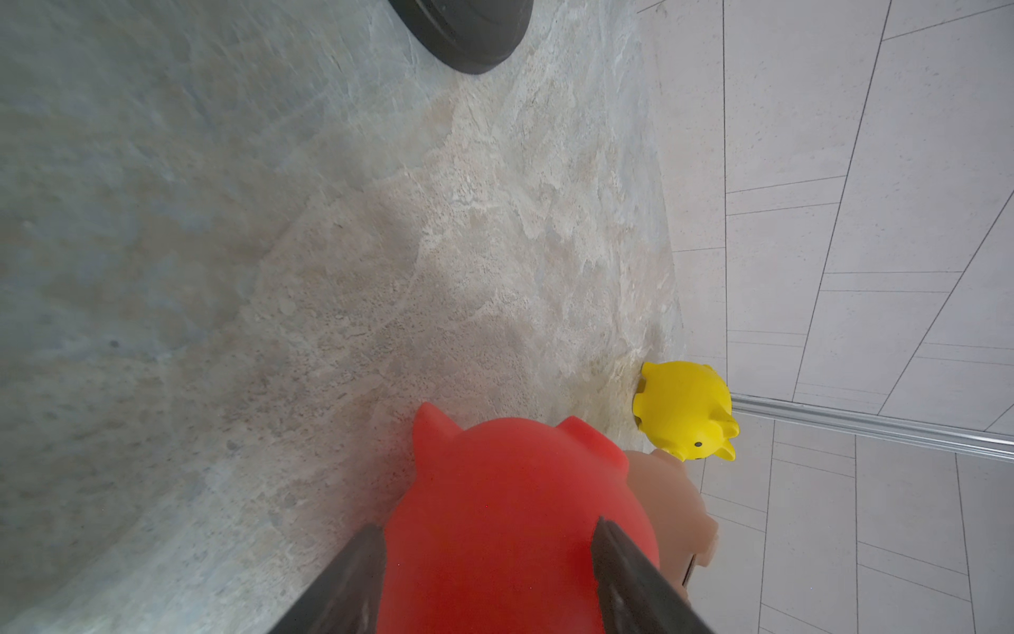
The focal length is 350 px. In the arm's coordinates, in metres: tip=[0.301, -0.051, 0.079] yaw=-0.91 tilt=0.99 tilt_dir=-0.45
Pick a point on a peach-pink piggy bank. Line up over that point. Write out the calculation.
Peach-pink piggy bank: at (670, 494)
Spot straight below the gripper: (491, 533)
Error right in the picture ~ 0.205 m
Error up in the picture ~ -0.074 m (measured parallel to the ground, though from here the point appears above the landing spot)
Picture right, in the arm's axes = (cos(yaw), sin(yaw)) = (cos(-0.91), sin(-0.91)) = (0.614, -0.790)
Picture up, in the arm's axes = (-sin(yaw), cos(yaw)) = (0.790, 0.614)
Move = error right * picture right + error up * picture up = 0.205 * (0.614, -0.790) + (-0.074) * (0.790, 0.614) = (0.067, -0.207) m
Goal = tip + move = (0.301, -0.051) + (0.067, -0.207) = (0.368, -0.258) m
Length of the move = sqrt(0.067**2 + (-0.207)**2) = 0.218 m
Lined up already (within 0.02 m)? 0.218 >= 0.02, so no
